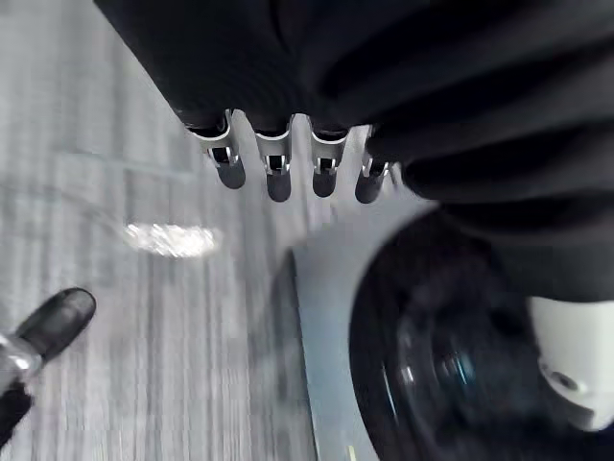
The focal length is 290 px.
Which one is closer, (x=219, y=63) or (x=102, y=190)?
(x=219, y=63)

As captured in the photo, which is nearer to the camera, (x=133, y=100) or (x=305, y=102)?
(x=305, y=102)

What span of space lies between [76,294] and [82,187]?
17.9 cm

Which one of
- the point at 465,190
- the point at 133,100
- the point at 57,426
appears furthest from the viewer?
the point at 133,100

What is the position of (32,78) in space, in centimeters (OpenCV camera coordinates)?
(-47.5, -27.0, 47.7)

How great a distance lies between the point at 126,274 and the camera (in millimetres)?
504

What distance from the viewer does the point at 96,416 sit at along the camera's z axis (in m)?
0.443

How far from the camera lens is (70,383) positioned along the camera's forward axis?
433mm

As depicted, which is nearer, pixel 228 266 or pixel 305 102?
pixel 305 102

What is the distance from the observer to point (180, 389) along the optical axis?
511 millimetres

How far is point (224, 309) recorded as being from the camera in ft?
1.912

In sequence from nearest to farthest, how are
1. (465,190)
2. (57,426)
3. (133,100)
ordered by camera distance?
(465,190) < (57,426) < (133,100)

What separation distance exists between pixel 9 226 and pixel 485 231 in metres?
0.614

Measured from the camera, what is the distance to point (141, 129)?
1.843ft

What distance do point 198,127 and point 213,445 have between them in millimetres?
595

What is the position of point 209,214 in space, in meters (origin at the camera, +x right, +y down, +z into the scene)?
(-0.222, -0.052, 0.609)

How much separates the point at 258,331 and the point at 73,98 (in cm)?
55.0

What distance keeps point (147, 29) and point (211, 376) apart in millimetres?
586

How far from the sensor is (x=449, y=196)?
0.074 meters

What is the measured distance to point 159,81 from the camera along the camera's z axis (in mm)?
85

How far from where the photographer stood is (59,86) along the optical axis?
0.498m

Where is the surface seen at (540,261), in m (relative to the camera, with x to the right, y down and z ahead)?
(0.086, 0.009, 0.111)

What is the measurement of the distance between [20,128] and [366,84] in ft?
2.110
